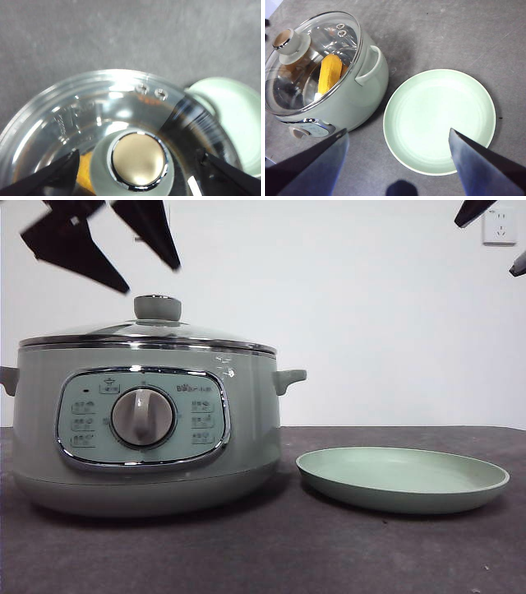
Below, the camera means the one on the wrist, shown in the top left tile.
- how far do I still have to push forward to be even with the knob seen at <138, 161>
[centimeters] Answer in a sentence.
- Looking down the gripper's axis, the fingertips are behind the knob seen at <138, 161> by 1.9cm.
